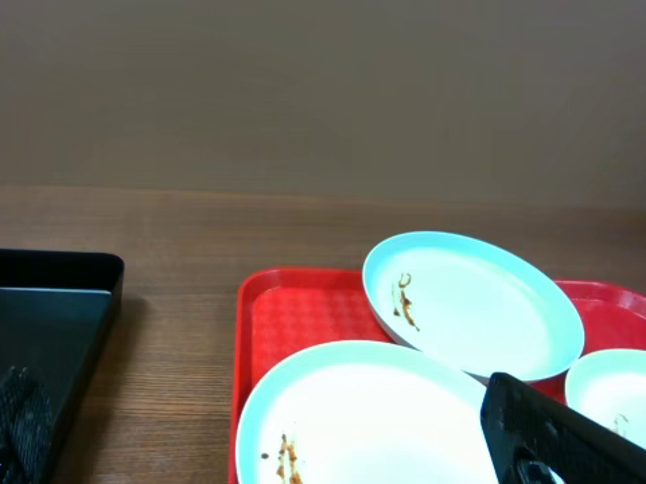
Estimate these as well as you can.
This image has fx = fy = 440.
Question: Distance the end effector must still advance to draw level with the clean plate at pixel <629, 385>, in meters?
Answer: About 0.18m

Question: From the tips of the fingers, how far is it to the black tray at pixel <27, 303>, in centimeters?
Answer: About 35cm

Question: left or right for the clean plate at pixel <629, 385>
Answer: Right

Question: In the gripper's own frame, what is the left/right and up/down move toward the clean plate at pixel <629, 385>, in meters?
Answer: 0.28m to the right; 0.17m down

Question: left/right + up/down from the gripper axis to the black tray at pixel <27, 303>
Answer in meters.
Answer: 0.21m to the left; 0.14m down

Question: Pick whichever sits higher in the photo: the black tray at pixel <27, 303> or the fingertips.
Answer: The black tray at pixel <27, 303>

